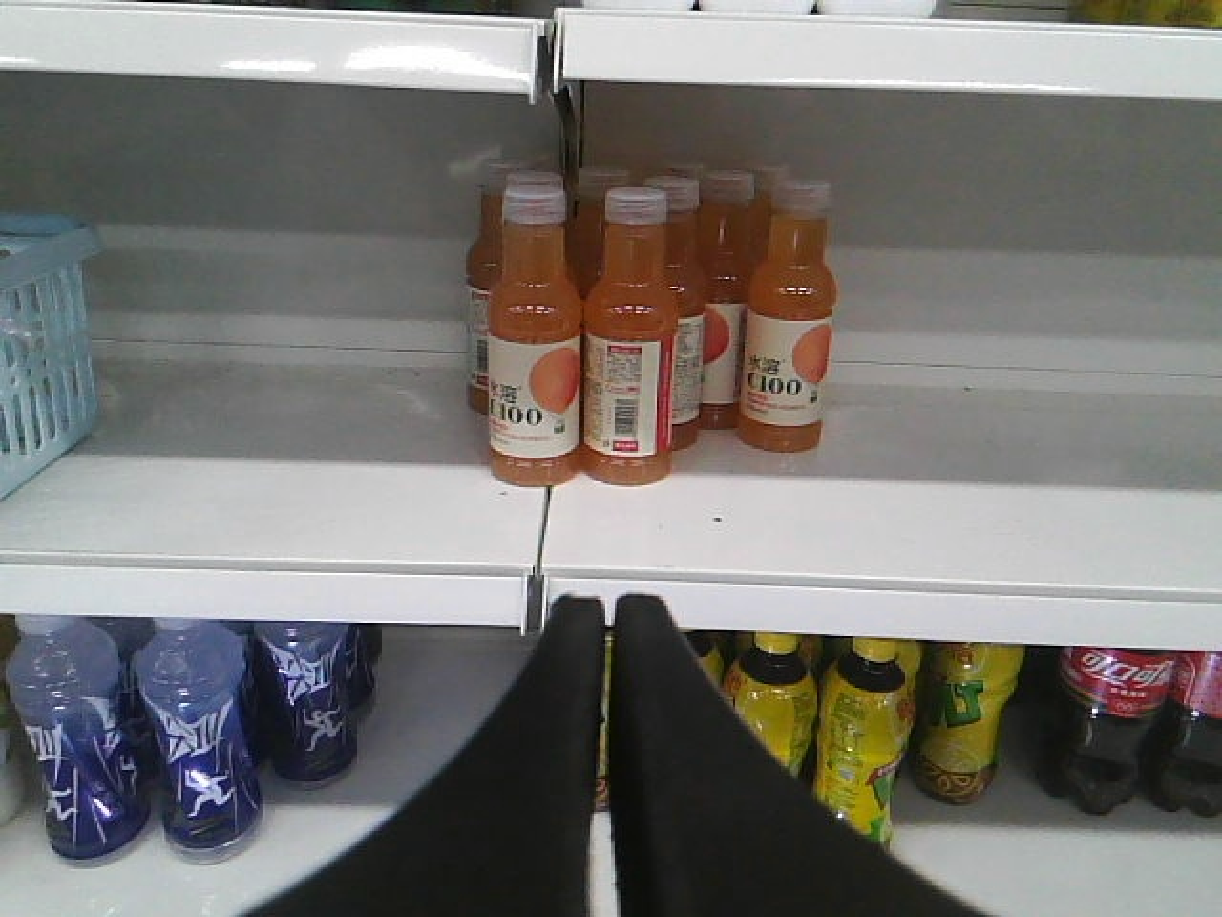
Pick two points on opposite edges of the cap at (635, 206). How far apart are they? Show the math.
Physical span: about 3.7 cm
Opposite edges: (606, 206), (665, 206)
Span in pixels = 665 - 606 = 59 px
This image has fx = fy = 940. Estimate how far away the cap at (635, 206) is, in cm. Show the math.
Depth = focal length * physical span / span in pixels = 940 * 3.7 / 59 = 58.9 cm
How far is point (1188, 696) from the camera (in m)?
0.741
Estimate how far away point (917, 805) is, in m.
0.779
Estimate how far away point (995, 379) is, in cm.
85.1
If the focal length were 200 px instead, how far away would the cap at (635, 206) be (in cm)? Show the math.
Depth = focal length * physical span / span in pixels = 200 * 3.7 / 59 = 12.5 cm
